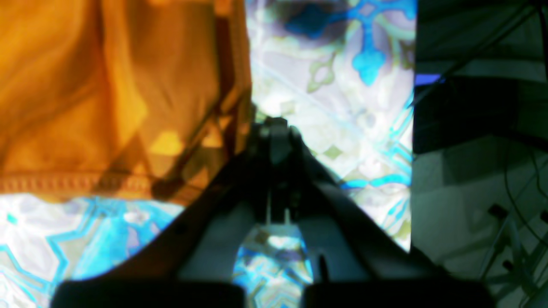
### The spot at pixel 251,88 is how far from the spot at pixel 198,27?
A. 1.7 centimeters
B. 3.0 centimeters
B

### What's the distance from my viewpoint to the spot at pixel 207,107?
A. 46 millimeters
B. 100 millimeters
B

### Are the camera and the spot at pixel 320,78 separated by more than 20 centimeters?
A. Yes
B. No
B

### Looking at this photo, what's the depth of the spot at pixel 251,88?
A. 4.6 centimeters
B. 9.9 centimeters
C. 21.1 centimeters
B

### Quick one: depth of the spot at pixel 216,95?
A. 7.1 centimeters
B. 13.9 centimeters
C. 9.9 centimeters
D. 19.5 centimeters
C

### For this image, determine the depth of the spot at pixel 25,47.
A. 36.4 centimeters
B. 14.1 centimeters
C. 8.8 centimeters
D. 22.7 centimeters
C

